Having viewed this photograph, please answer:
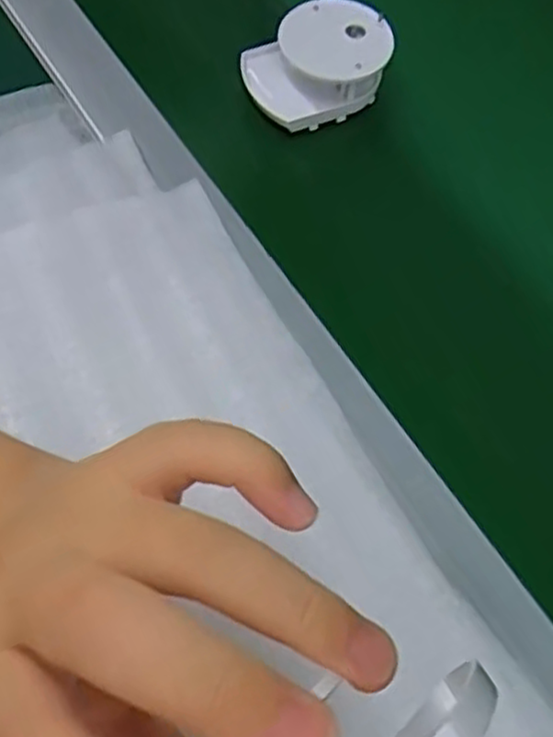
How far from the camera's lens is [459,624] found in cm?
28.9

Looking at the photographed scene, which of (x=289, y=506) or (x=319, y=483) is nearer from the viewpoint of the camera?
(x=289, y=506)

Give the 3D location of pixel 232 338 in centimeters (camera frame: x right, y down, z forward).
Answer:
(-2.1, -1.4, 33.8)

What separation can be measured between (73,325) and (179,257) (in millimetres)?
62

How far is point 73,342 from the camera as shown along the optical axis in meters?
0.327

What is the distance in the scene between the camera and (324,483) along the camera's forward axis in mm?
312

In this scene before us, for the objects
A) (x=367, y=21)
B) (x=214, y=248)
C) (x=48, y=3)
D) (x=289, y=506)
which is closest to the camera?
(x=289, y=506)

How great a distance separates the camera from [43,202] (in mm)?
362

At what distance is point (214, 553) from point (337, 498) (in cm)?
16.5

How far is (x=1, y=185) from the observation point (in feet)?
1.216

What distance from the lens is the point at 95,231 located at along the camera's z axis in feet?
1.158

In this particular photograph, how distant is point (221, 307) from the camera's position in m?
0.343

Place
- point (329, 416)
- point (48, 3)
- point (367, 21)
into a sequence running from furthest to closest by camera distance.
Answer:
point (48, 3) → point (367, 21) → point (329, 416)

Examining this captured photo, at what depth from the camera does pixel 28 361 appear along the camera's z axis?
32.1 cm

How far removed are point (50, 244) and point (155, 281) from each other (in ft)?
0.180

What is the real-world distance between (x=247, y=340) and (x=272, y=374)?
0.021 meters

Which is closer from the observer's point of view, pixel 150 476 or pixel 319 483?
pixel 150 476

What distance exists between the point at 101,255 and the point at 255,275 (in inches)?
2.98

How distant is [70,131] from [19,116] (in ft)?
0.109

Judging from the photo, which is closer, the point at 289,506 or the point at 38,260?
the point at 289,506

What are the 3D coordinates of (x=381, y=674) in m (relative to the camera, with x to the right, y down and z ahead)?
(0.021, 0.062, 0.148)

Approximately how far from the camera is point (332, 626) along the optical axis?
0.151m

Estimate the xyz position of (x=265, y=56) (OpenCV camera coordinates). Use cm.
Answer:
(-0.7, -18.5, 43.0)
